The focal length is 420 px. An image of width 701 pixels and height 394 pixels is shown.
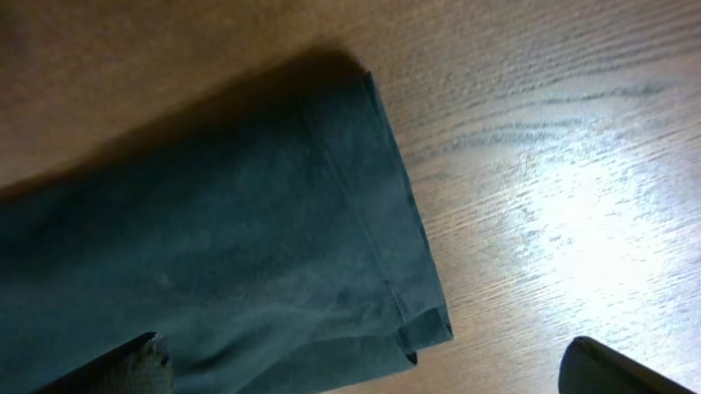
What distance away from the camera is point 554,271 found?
210 mm

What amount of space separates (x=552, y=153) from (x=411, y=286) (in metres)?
0.09

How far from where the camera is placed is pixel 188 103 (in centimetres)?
16.9

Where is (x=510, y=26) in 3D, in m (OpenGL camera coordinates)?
(0.062, 0.066, -0.159)

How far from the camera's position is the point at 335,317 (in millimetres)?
211

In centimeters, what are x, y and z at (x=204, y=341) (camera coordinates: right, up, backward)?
(-7.6, -7.5, -21.8)

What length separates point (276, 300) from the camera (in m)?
0.20

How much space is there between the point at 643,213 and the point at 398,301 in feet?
0.42

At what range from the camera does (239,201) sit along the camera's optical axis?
0.18 m

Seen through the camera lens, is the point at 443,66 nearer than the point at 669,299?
Yes

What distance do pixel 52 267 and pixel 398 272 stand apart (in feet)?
0.52

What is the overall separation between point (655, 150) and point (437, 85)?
10.6 cm

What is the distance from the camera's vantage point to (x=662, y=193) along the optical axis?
0.631ft

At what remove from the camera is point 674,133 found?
0.588 ft

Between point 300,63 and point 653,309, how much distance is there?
0.754ft

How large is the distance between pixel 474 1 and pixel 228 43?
94mm

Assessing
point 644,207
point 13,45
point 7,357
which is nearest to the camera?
point 13,45

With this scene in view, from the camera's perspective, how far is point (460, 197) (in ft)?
0.62

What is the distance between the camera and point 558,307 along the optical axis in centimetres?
22.1

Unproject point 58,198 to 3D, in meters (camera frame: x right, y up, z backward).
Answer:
(-0.127, -0.001, -0.185)

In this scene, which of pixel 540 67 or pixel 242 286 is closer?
pixel 540 67

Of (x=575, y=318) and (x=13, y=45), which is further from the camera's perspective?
(x=575, y=318)

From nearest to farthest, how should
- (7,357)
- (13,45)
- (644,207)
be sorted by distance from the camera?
(13,45) < (644,207) < (7,357)
